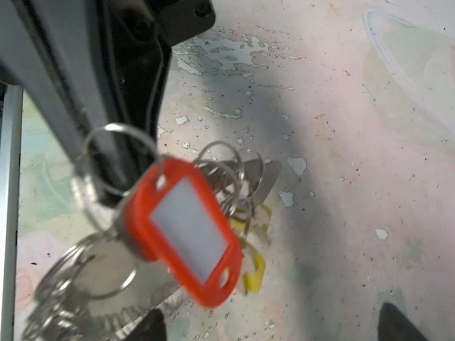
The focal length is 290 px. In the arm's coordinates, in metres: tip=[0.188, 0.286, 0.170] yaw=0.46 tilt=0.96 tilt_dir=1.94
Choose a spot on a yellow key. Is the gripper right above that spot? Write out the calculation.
Yellow key: pixel (256, 276)
Where the gripper would land: (240, 321)
Error right in the image ~ 0.012 m
Error up in the image ~ 0.030 m
Image right, in the arm's axes = (cos(yaw), sin(yaw)) = (cos(0.46), sin(0.46)) = (0.896, 0.444)
Image up, in the arm's axes = (-sin(yaw), cos(yaw)) = (-0.444, 0.896)
Move = error right * image right + error up * image up = 0.012 * (0.896, 0.444) + 0.030 * (-0.444, 0.896) = (-0.003, 0.032) m
Target = tip + move = (0.188, 0.286) + (-0.003, 0.032) = (0.185, 0.318) m
Length of the move = sqrt((-0.003)**2 + 0.032**2) = 0.032 m
Lined up (within 0.02 m)? 0.032 >= 0.02, so no
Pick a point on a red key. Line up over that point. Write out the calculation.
Red key: pixel (188, 233)
Where the gripper would land: (240, 321)
Error right in the image ~ -0.023 m
Error up in the image ~ 0.018 m
Image right, in the arm's axes = (cos(yaw), sin(yaw)) = (cos(0.46), sin(0.46)) = (0.896, 0.444)
Image up, in the arm's axes = (-sin(yaw), cos(yaw)) = (-0.444, 0.896)
Move = error right * image right + error up * image up = -0.023 * (0.896, 0.444) + 0.018 * (-0.444, 0.896) = (-0.029, 0.006) m
Target = tip + move = (0.188, 0.286) + (-0.029, 0.006) = (0.159, 0.292) m
Length of the move = sqrt((-0.029)**2 + 0.006**2) = 0.030 m
Lined up before the move (within 0.02 m)? 0.030 >= 0.02, so no
